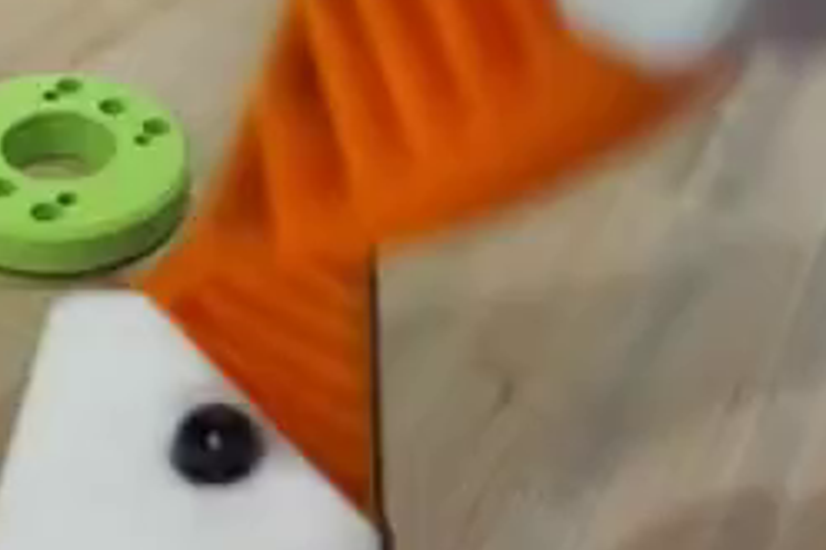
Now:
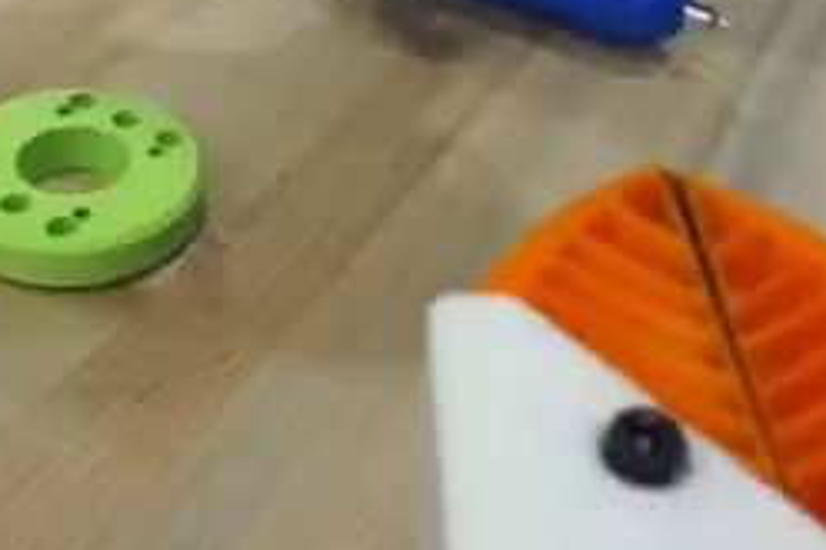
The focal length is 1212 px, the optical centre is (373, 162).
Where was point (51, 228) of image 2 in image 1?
[35, 213]
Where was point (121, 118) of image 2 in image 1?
[108, 105]
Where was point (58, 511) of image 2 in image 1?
hidden
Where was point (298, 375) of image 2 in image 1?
hidden
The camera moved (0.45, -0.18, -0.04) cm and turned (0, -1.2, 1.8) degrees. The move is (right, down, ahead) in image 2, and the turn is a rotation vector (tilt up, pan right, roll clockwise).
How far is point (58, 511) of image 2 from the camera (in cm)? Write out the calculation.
Same point in image 1: hidden, so can't triangulate
Estimated depth: about 32.5 cm
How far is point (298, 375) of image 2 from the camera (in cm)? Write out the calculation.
Same point in image 1: hidden, so can't triangulate
Estimated depth: about 37.2 cm
